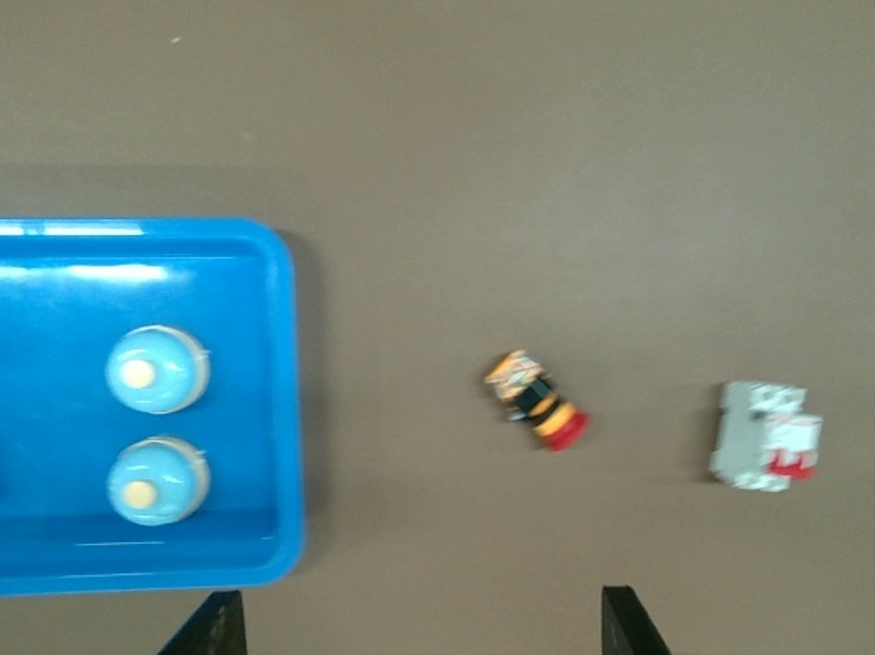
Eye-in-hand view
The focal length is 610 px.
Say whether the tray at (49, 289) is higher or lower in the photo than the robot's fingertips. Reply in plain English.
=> The tray at (49, 289) is higher in the photo.
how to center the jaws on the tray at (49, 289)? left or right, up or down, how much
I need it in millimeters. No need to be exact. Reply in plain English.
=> Move 285 mm to the left and 92 mm up to align with the tray.
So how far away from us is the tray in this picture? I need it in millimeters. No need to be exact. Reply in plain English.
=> 434 mm from the camera.
